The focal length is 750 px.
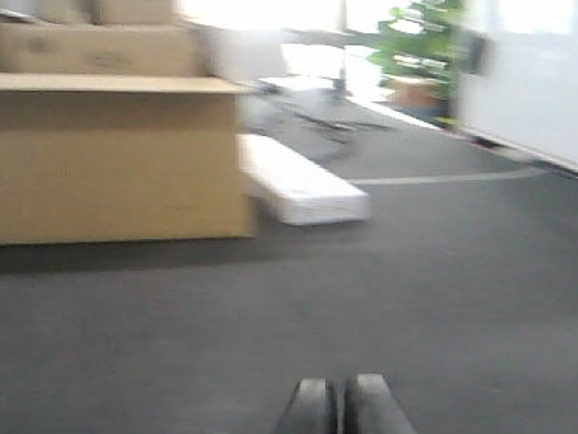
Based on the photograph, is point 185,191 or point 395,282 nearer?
point 395,282

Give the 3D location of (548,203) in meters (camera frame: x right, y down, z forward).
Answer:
(0.497, -0.026, 1.406)

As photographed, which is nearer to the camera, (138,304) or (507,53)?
(138,304)

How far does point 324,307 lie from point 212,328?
14.4 centimetres

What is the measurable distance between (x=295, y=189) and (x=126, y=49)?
0.35 meters

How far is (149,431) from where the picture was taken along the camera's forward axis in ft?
2.16

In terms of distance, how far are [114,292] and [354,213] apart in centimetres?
46.8

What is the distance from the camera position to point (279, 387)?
72.8 cm

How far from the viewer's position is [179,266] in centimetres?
105.5

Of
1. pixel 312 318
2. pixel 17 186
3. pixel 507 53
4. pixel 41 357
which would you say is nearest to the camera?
pixel 41 357

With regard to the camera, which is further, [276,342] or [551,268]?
[551,268]

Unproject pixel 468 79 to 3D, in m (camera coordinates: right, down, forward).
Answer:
(0.511, -0.394, 2.117)

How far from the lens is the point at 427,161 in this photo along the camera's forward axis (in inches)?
69.83

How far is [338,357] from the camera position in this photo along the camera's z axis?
789 millimetres

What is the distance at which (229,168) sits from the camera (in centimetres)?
113.9

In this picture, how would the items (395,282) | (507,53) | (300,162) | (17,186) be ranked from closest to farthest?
(395,282), (17,186), (300,162), (507,53)

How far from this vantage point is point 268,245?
3.750 ft

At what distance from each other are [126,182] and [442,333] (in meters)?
0.53

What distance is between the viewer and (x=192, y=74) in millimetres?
1141

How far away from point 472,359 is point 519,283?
0.25 m

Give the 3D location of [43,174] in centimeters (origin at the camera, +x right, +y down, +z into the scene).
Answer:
(-34.8, -6.0, 109.5)

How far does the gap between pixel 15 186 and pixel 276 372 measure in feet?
1.76

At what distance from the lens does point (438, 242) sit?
116.9cm
